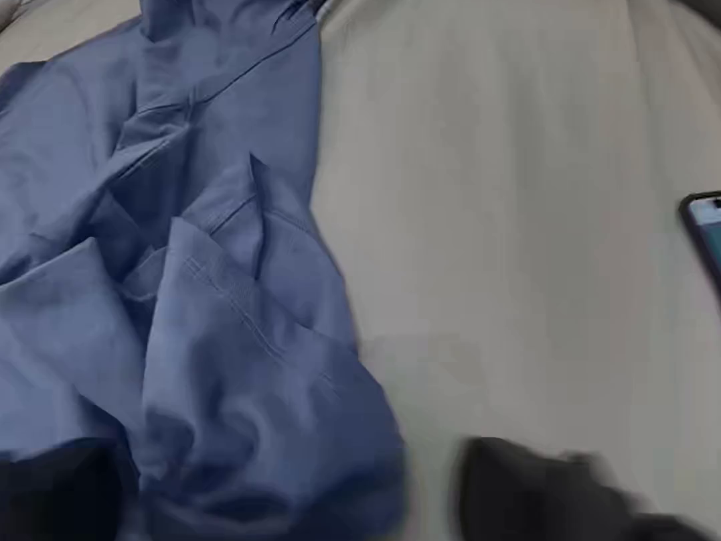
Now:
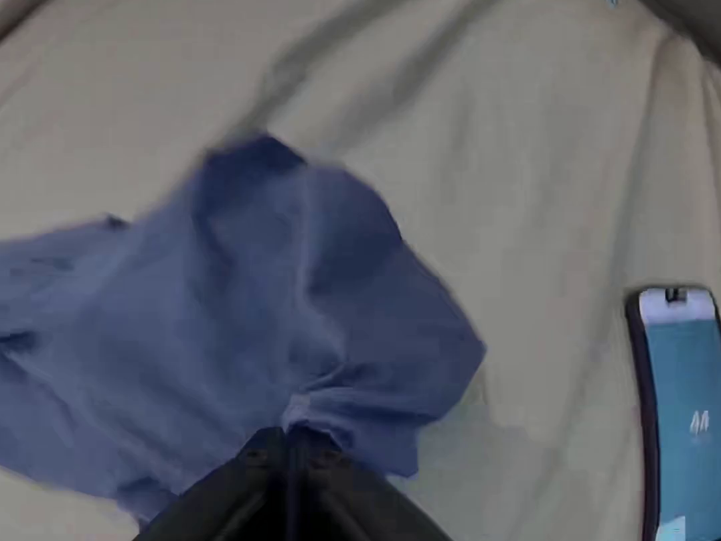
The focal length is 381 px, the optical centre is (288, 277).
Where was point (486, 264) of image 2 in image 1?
[541, 195]
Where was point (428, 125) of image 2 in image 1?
[437, 73]
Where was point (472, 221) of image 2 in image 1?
[513, 156]
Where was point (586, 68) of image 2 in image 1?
[568, 14]
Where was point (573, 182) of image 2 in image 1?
[593, 111]
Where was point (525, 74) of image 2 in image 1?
[514, 23]
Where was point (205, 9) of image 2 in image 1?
hidden
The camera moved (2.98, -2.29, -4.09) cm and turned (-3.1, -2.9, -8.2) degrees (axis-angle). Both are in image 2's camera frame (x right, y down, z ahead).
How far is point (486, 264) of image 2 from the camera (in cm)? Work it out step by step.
Match in image 1: (541, 195)
Lens distortion: too large to triangulate
Depth ≈ 19.3 cm
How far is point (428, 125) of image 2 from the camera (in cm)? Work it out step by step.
Match in image 1: (437, 73)
Lens distortion: too large to triangulate
Depth ≈ 24.8 cm
